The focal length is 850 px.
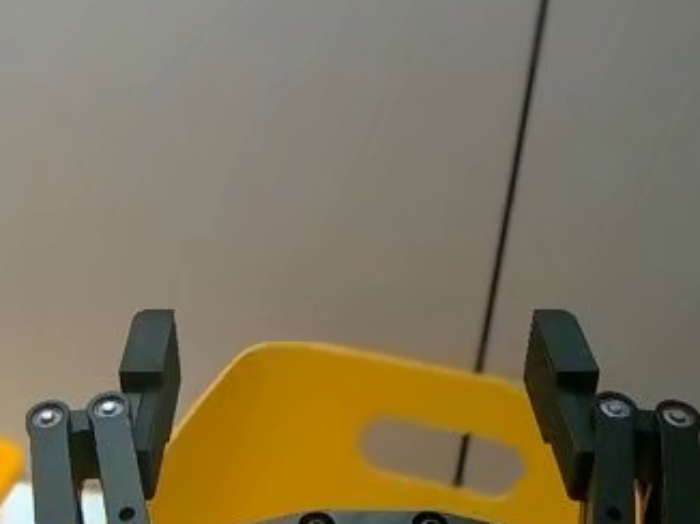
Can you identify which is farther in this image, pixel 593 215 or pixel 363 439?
pixel 363 439

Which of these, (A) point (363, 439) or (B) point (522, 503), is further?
(A) point (363, 439)

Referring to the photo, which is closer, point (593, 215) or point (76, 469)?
point (76, 469)

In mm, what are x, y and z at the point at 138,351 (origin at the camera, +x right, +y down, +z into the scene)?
(-39, 16, 157)

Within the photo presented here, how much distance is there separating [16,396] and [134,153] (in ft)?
0.509

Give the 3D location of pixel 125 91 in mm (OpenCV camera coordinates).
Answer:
(-114, -87, 417)

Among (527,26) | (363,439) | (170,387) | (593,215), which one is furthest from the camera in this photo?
(363,439)

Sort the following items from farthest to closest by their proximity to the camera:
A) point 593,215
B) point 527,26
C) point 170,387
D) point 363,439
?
point 363,439, point 593,215, point 527,26, point 170,387

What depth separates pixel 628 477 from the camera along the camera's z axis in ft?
0.470

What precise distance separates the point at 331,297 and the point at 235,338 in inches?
2.24

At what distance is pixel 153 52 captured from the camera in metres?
0.411

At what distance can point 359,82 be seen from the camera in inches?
16.48

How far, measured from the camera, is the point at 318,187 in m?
0.435

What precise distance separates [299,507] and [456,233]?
15.9cm

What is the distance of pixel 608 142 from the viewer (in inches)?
16.92

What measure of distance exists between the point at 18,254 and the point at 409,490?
0.771 feet

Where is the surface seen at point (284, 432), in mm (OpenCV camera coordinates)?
(-32, 82, 421)

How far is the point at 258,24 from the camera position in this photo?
409 mm

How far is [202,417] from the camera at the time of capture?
0.359 metres

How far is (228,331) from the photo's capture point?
458mm

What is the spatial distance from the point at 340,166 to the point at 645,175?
0.155 m

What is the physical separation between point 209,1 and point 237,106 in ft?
0.178

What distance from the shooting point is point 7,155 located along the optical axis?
0.425 m
